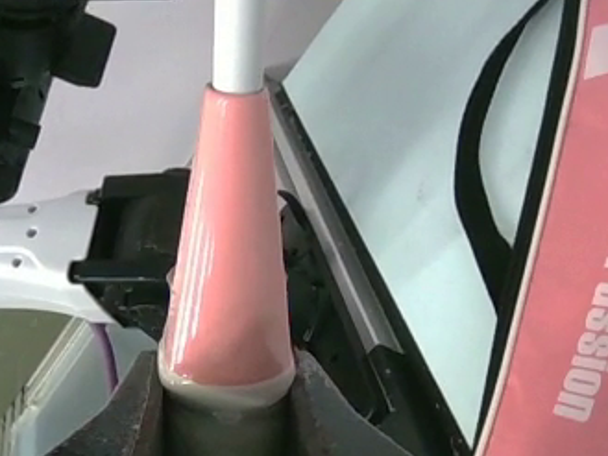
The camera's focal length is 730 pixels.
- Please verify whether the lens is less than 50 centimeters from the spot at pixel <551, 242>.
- yes
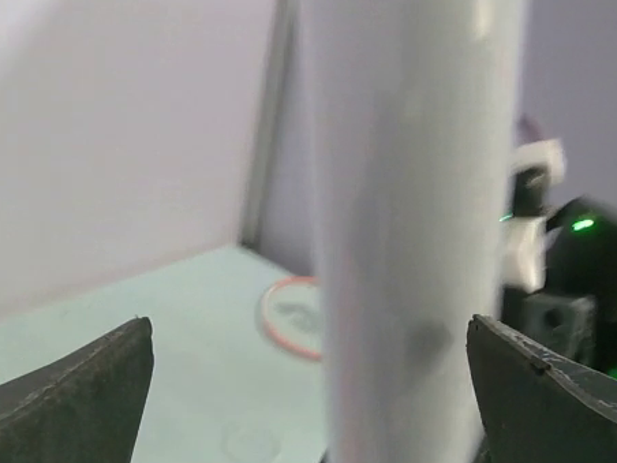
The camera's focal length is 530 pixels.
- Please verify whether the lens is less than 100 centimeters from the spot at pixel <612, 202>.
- yes
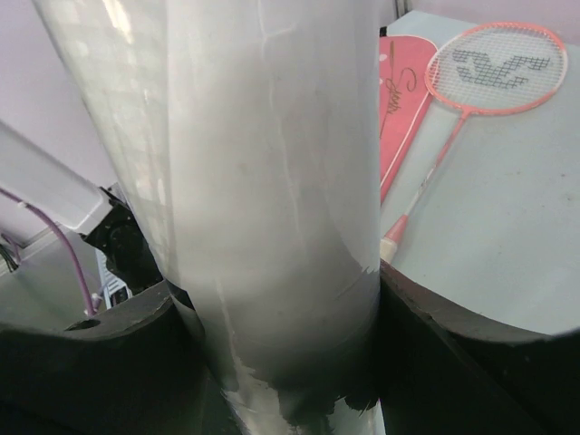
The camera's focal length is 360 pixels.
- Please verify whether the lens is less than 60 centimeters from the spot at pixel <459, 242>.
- yes
